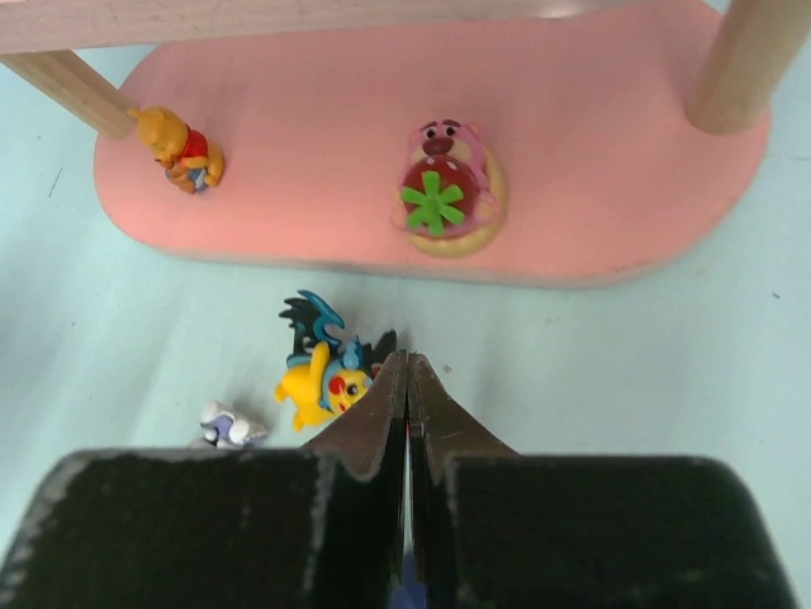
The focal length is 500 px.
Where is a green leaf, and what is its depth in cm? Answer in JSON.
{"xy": [435, 212], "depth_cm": 19.6}
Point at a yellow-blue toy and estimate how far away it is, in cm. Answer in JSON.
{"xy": [323, 368], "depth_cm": 23.9}
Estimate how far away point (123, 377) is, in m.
0.306
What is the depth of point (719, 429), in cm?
21.8
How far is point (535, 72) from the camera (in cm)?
25.9
